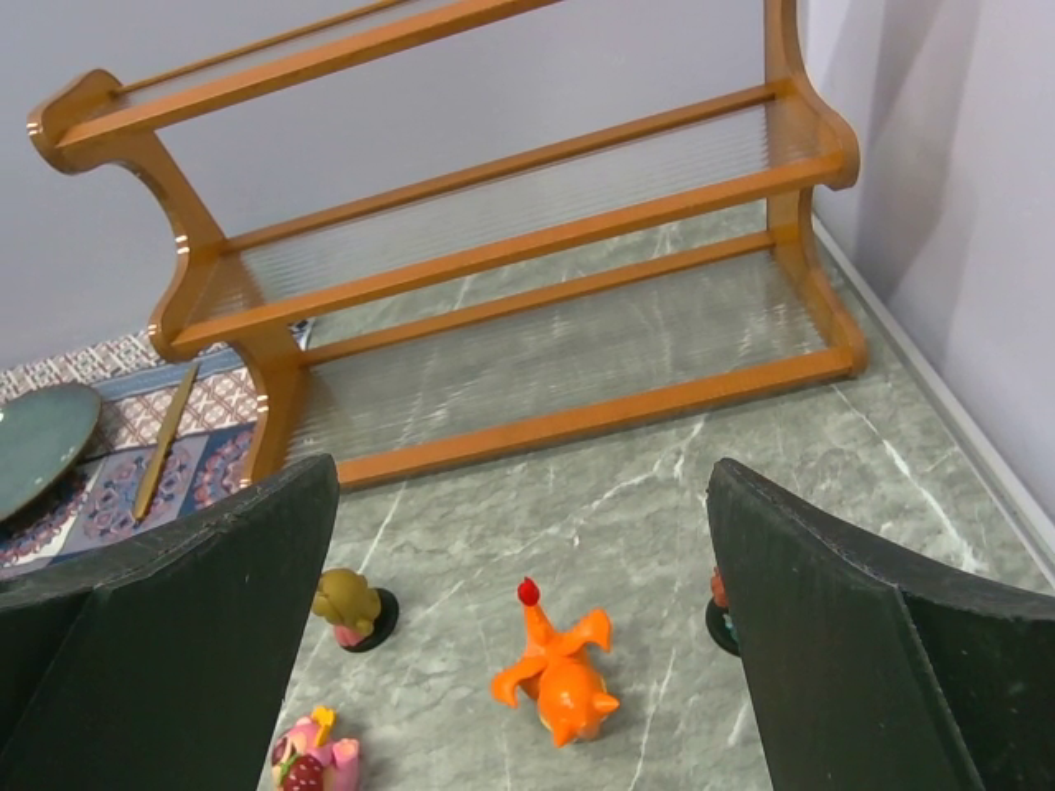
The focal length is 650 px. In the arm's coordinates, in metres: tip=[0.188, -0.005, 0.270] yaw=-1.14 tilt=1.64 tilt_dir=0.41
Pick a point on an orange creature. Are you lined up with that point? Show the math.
Orange creature: pixel (554, 674)
Spot straight below the gripper: (669, 777)
Offset right in the image ≈ -0.053 m
Offset up in the image ≈ 0.047 m
Image right, in the arm's axes = (cos(yaw), sin(yaw)) = (cos(-1.14), sin(-1.14)) = (0.418, -0.909)
Image up, in the arm's axes = (-sin(yaw), cos(yaw)) = (0.909, 0.418)
Move = offset right * image right + offset up * image up = -0.053 * (0.418, -0.909) + 0.047 * (0.909, 0.418) = (0.021, 0.068) m
Target = tip + move = (0.188, -0.005) + (0.021, 0.068) = (0.209, 0.063) m
Distance to move = sqrt(0.021^2 + 0.068^2) = 0.071 m
Lined up (within 0.02 m)? 0.071 >= 0.02, so no
